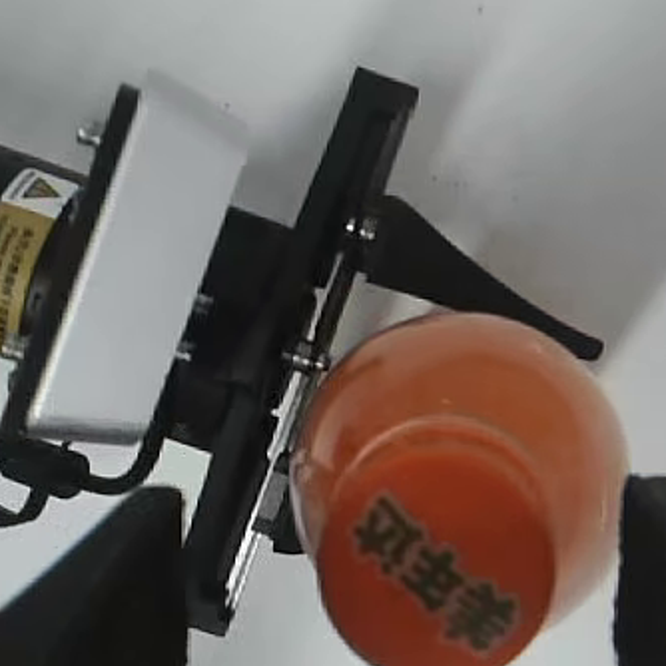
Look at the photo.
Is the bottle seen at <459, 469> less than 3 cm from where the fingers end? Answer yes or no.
yes
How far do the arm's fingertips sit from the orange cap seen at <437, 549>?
0.007 m
